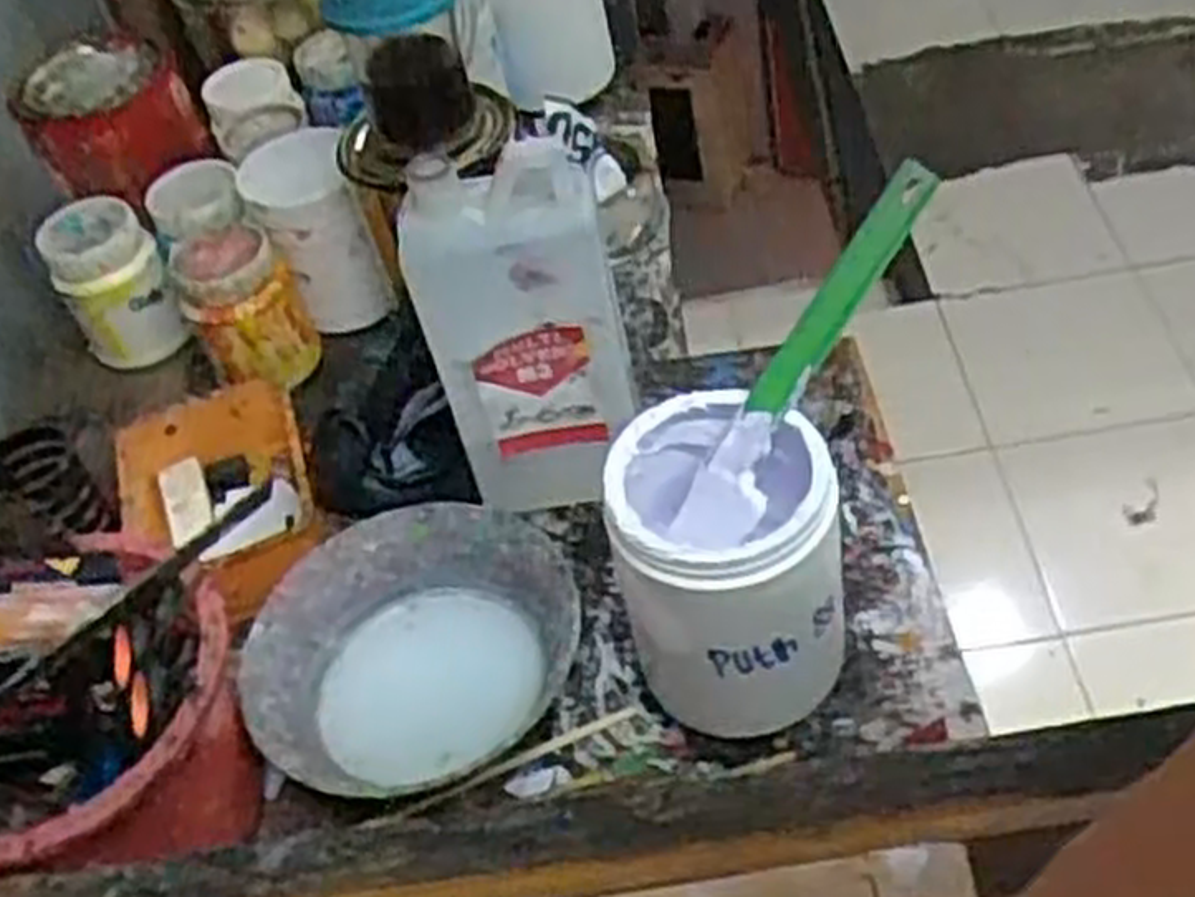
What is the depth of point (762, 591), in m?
0.57
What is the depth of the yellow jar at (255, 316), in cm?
82.9
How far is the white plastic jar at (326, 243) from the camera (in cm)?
85.8
